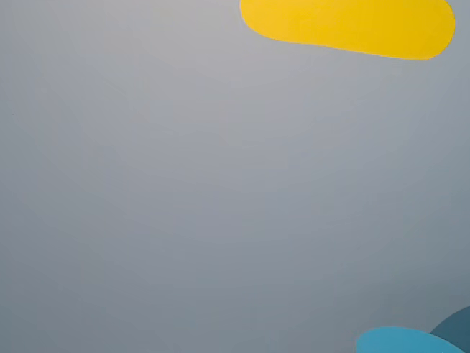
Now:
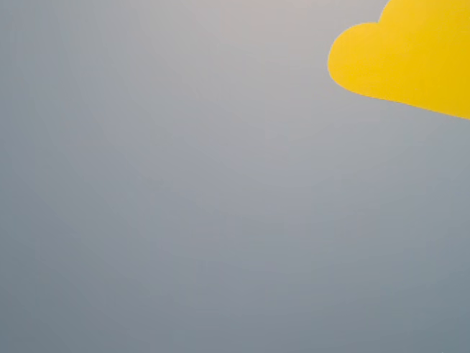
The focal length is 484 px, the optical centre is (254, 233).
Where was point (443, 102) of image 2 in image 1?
[368, 42]
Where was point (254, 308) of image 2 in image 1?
[193, 281]
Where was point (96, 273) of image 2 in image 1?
[12, 265]
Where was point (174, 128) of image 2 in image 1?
[79, 95]
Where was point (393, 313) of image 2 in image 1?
[338, 268]
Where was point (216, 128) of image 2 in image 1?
[126, 91]
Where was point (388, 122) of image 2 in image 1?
[313, 69]
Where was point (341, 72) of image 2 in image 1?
[258, 18]
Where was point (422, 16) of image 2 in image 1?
out of view
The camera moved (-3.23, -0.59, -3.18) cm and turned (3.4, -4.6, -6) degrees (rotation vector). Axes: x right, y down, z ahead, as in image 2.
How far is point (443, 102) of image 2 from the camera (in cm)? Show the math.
Match in image 1: (368, 42)
Lens distortion: small, but non-square pixels can throw off triangulation
Estimated depth ≈ 55.2 cm
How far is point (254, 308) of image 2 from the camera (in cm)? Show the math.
Match in image 1: (193, 281)
Lens distortion: small, but non-square pixels can throw off triangulation
Estimated depth ≈ 58.3 cm
